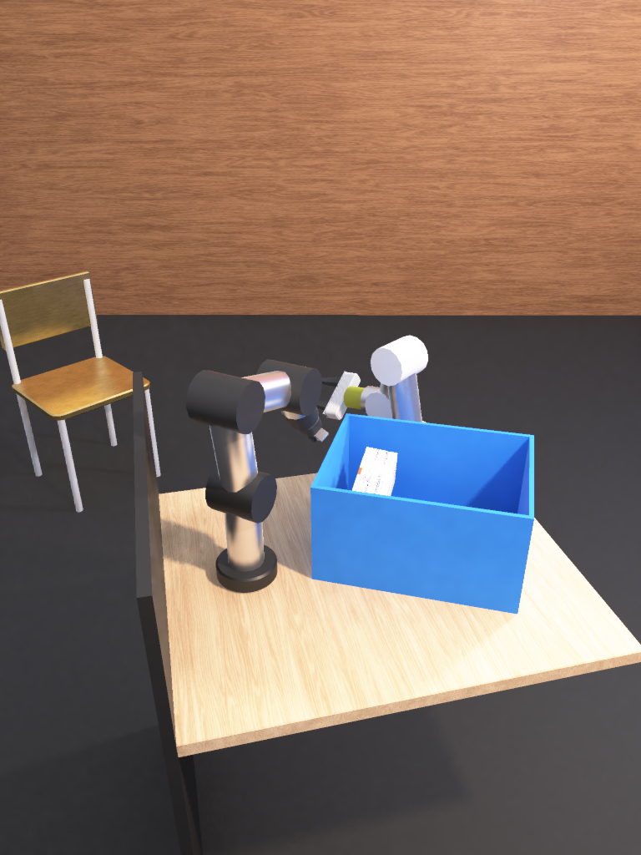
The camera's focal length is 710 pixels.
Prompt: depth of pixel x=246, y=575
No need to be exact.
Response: 1.4 meters

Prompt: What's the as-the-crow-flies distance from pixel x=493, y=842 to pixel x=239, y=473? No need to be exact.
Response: 1.2 meters

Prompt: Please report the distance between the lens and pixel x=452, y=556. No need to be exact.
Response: 1.3 meters

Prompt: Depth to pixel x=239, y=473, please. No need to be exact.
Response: 1.3 meters

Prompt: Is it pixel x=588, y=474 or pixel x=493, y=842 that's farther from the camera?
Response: pixel x=588, y=474

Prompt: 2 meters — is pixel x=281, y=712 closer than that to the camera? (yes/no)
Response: yes

